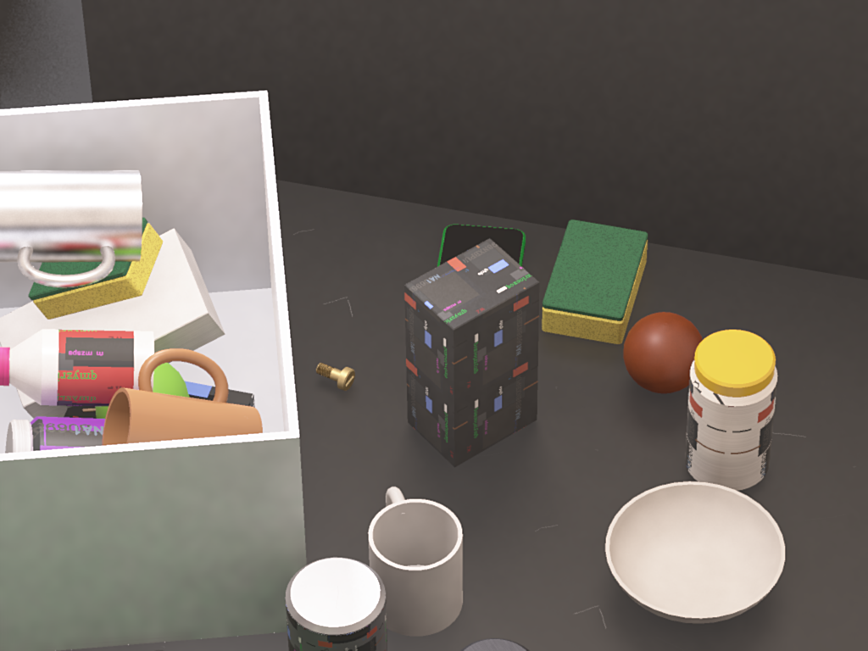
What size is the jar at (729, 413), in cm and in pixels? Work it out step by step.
Physical size ≈ 12.9 cm
Endpoints: (723, 485), (737, 330)
Apparent size = √((737 - 723)² + (485 - 330)²) = 156 px
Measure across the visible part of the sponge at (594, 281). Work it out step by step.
Physical size ≈ 7.2 cm
Endpoints: (554, 269), (636, 294)
Apparent size = √((636 - 554)² + (294 - 269)²) = 86 px
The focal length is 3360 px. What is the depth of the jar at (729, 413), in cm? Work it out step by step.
Depth = focal length × physical size / apparent size = 3360 × 12.9 / 156 = 277.8 cm
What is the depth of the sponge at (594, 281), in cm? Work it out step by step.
Depth = focal length × physical size / apparent size = 3360 × 7.2 / 86 = 281.3 cm
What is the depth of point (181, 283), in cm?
271.5
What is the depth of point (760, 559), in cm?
262.2
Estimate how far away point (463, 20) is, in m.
3.10
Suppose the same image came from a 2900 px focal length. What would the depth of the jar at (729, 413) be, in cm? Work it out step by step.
Depth = focal length × physical size / apparent size = 2900 × 12.9 / 156 = 239.8 cm
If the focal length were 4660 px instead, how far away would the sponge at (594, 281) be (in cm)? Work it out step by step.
Depth = focal length × physical size / apparent size = 4660 × 7.2 / 86 = 390.1 cm
